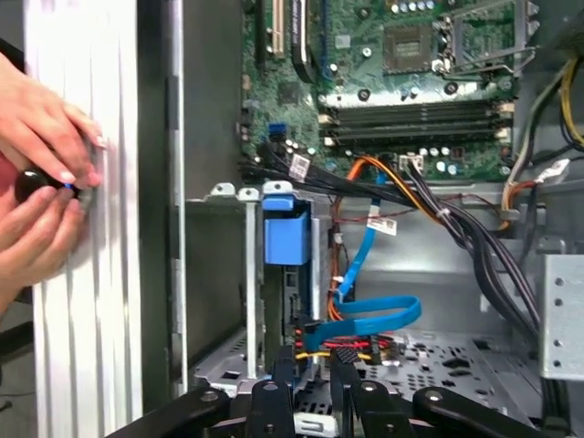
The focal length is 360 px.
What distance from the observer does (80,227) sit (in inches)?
16.78

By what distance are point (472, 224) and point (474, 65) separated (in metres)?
0.15

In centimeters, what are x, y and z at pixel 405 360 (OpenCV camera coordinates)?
(9.6, 11.4, 29.8)

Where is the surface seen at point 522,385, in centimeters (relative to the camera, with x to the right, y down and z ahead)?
(16.3, 11.4, 25.0)

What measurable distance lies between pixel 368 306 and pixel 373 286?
0.12m

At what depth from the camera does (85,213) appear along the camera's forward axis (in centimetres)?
42.7

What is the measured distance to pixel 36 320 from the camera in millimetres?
459

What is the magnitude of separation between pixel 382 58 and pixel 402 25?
0.112ft

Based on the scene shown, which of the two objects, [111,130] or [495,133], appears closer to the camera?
[495,133]

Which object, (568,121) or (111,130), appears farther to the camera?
(111,130)

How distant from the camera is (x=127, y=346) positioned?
1.411 feet

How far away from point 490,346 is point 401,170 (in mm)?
177

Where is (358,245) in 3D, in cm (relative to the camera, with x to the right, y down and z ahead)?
(6.7, 2.2, 35.5)

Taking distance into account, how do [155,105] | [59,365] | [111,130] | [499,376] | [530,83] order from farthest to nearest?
[59,365]
[111,130]
[530,83]
[499,376]
[155,105]

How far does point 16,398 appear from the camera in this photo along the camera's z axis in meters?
1.27

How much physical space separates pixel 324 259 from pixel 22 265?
1.131 ft

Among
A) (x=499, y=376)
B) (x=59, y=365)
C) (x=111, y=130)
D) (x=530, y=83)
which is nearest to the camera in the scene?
(x=499, y=376)

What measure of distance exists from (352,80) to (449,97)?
0.286 ft

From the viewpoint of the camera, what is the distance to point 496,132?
0.952 feet

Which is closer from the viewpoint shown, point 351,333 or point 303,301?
point 351,333

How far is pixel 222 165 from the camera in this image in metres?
0.31

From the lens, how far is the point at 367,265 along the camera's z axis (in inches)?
14.03

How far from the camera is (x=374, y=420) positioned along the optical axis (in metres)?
0.09
